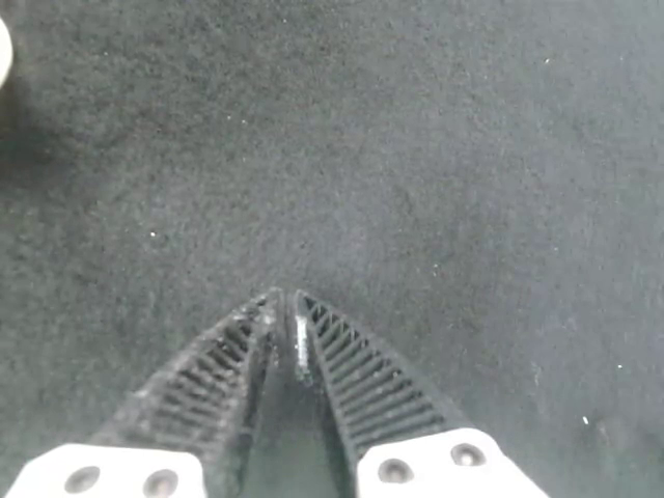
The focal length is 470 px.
Report the point-to-point distance between the point at (600, 340) and the point at (634, 125).
[A] 2.2cm
[B] 4.8cm
[C] 10.4cm
C
How far is the point at (42, 61) from me, looking through this camera?
[A] 13.9cm
[B] 8.3cm
[C] 23.1cm
A
What's the distance from my viewpoint to the point at (634, 125)?
[A] 22.1cm
[B] 15.7cm
A
What's the z-distance of the point at (325, 98) from the camera?
[A] 16.9cm
[B] 35.1cm
[C] 11.7cm
[D] 24.3cm
A
Which is the closer of the two, the point at (210, 209) or the point at (600, 340)?
[A] the point at (600, 340)
[B] the point at (210, 209)
B
